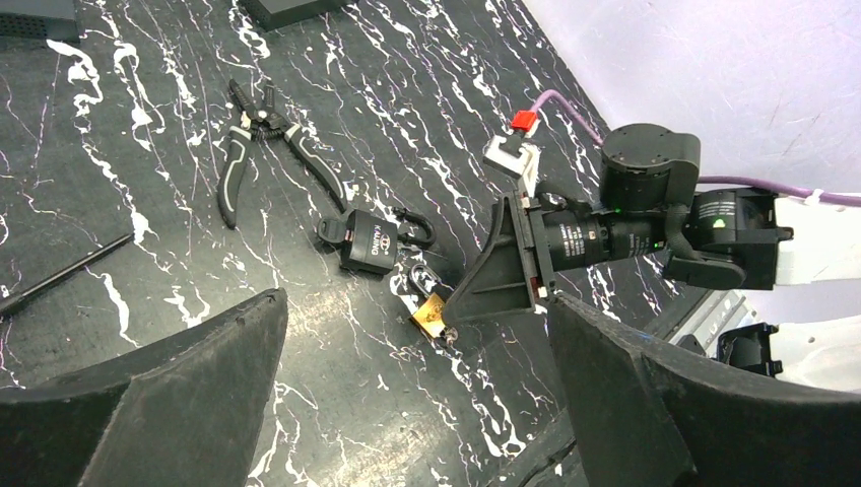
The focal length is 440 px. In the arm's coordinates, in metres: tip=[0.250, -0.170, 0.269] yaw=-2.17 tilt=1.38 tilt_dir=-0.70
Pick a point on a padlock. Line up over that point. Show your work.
Padlock: at (425, 311)
Going straight down, the gripper lands at: (272, 398)
Offset right in the image ~ 0.133 m
Offset up in the image ~ 0.091 m
Image right, in the arm's axes = (cos(yaw), sin(yaw)) = (cos(-2.17), sin(-2.17)) = (-0.564, -0.826)
Image up, in the arm's axes = (-sin(yaw), cos(yaw)) = (0.826, -0.564)
Move = offset right * image right + offset up * image up = 0.133 * (-0.564, -0.826) + 0.091 * (0.826, -0.564) = (0.000, -0.161) m
Goal = tip + move = (0.250, -0.170) + (0.000, -0.161) = (0.250, -0.331) m
Length of the move = sqrt(0.000**2 + (-0.161)**2) = 0.161 m
Lined up before moving (within 0.02 m)? 0.161 >= 0.02, so no
